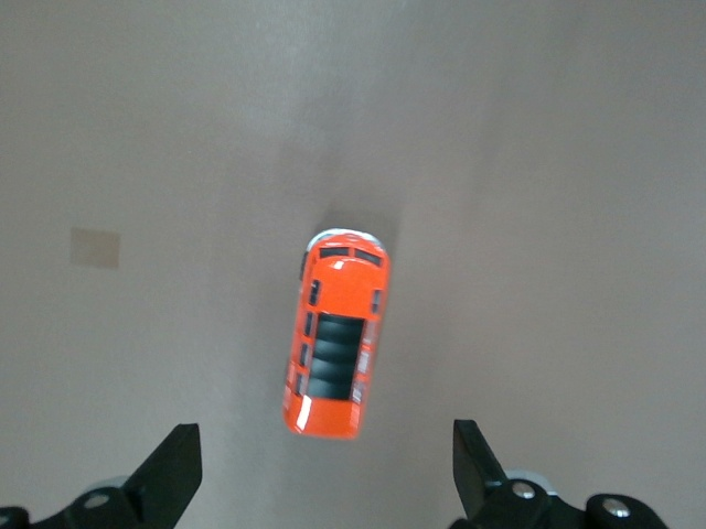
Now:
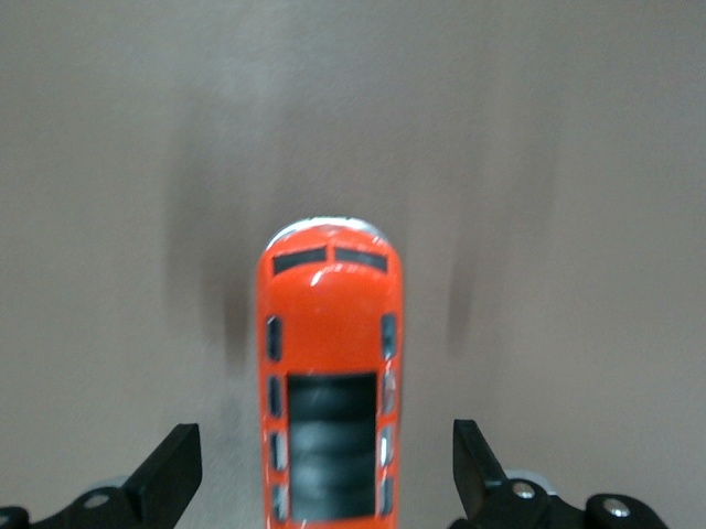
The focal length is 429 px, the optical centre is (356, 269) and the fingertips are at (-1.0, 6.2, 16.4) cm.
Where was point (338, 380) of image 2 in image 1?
[344, 320]
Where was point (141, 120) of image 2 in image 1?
[249, 152]
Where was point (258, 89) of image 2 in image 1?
[321, 145]
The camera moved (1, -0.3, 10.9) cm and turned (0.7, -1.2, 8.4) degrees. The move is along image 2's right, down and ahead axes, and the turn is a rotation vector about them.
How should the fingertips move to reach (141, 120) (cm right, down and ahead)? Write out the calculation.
Match in image 1: (249, 152)
Lens distortion: small
Without the rotation = (249, 152) rotated by (-0.7, 1.2, -8.4) degrees = (243, 174)
Shift in x = 243 - 141 = 102 px
Pixels from centre = 243 - 356 = -113 px
Depth = (focal length × move right - pixels from centre × move ahead) / shift = (429 × 1 - (-113) × 10.9) / 102 = (429 - (-1231.7)) / 102 = 1660.7 / 102 = 16.3 cm
Right of the camera = (x - centre x) × depth / focal length = (141 - 356) × 16.3 / 429 = -8.2 cm
Down from the camera = (y - centre y) × depth / focal length = (120 - 269) × 16.3 / 429 = -5.7 cm
Offset = (right, down, depth) - fingertips = (-8.2, -5.7, 16.3) - (-1.0, 6.2, 16.4) = (-7.2, -11.9, -0.1) cm
Between the fingers? no
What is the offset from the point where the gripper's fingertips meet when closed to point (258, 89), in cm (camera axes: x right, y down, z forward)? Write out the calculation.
Match in image 1: (321, 145)
Lens distortion: small
Without the rotation = (321, 145) rotated by (-0.7, 1.2, -8.4) degrees = (313, 157)
Shift in y = 157 - 89 = 68 px
Pixels from centre = 157 - 269 = -112 px
Depth = (focal length × move down - pixels from centre × move ahead) / shift = (429 × (-0.3) - (-112) × 10.9) / 68 = (-128.7 - (-1220.8)) / 68 = 1092.1 / 68 = 16.1 cm
Right of the camera = (x - centre x) × depth / focal length = (258 - 356) × 16.1 / 429 = -3.7 cm
Down from the camera = (y - centre y) × depth / focal length = (89 - 269) × 16.1 / 429 = -6.8 cm
Offset = (right, down, depth) - fingertips = (-3.7, -6.8, 16.1) - (-1.0, 6.2, 16.4) = (-2.7, -13.0, -0.3) cm
Between the fingers? no
